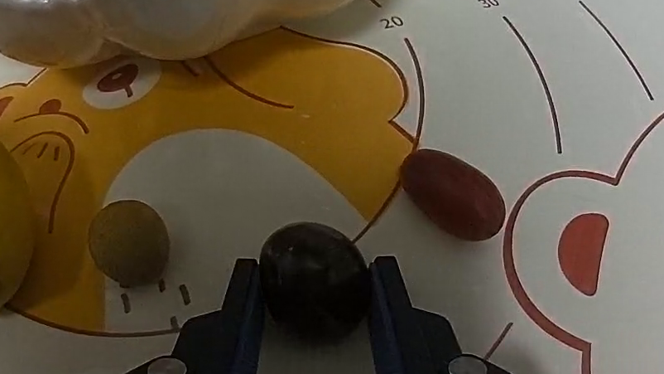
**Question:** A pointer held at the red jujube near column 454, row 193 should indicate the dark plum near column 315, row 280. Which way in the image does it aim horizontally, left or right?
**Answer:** left

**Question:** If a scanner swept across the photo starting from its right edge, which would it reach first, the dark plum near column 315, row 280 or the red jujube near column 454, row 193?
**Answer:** the red jujube

